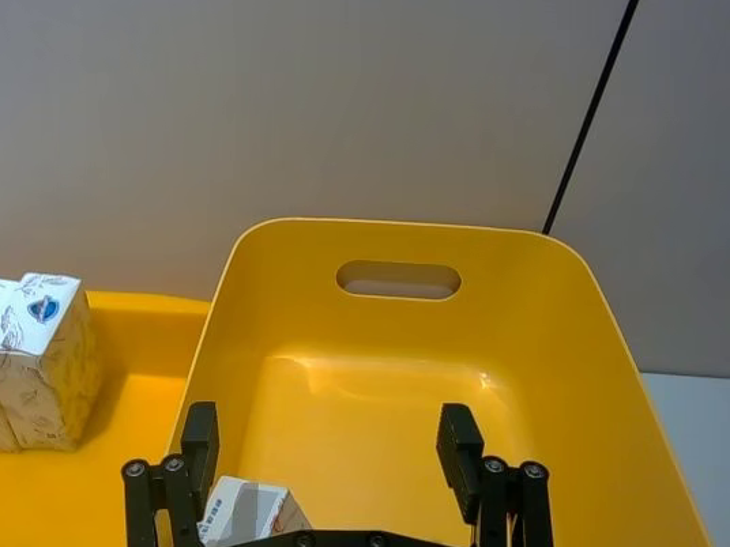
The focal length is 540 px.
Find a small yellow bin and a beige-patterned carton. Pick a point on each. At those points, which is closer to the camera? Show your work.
Small yellow bin: at (328, 380), depth ≈ 38.8 cm
Beige-patterned carton: at (41, 354), depth ≈ 27.5 cm
Compare the depths: 27.5 < 38.8
Closer: beige-patterned carton
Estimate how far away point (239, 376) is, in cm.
33.8
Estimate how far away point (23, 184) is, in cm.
33.3
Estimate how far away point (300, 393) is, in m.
0.380
